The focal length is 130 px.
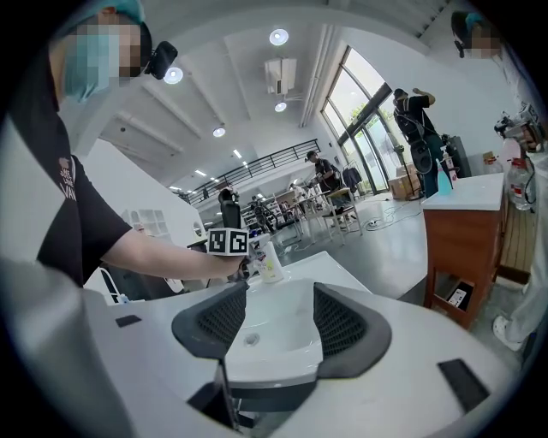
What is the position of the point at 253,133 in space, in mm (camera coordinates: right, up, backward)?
(-1291, 4767, -6180)

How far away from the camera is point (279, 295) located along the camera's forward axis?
0.38 meters

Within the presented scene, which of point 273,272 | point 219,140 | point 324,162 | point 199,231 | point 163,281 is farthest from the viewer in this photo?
point 219,140

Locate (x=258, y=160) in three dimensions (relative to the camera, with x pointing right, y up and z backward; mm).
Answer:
(-975, 3157, -6373)

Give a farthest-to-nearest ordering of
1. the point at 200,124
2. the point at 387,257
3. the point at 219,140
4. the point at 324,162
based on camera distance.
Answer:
the point at 219,140
the point at 200,124
the point at 324,162
the point at 387,257

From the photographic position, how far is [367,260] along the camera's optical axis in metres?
1.04

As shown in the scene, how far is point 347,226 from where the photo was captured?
193.2 cm

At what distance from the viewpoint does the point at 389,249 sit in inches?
39.90

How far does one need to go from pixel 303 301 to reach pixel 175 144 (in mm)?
8348

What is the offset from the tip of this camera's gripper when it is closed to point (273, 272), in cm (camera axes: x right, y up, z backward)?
(-0.4, -13.0, -32.8)

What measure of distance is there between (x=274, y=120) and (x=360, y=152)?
4.91m

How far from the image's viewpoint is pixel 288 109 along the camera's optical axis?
5.45 meters

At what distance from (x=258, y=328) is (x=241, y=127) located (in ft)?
26.33

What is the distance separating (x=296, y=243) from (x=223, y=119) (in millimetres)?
6749

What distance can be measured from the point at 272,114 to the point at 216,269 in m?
7.92

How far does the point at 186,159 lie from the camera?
234.69 inches

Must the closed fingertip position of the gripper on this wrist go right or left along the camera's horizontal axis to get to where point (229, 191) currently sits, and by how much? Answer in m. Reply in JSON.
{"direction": "left", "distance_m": 0.497}

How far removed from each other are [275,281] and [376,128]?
4.94 meters

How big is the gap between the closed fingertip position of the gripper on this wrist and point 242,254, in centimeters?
21.4

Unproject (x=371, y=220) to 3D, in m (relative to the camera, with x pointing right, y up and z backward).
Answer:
(1.667, 0.002, -1.984)

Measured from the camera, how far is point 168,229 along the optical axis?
2646 mm

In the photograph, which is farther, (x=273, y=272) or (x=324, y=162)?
(x=324, y=162)

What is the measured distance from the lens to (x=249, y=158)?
22.858 ft

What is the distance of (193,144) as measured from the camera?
560.3 centimetres

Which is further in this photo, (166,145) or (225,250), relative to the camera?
(166,145)

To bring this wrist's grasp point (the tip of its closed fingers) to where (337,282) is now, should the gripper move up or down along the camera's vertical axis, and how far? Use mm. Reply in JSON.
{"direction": "down", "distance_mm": 111}

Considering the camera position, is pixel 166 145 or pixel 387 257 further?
pixel 166 145
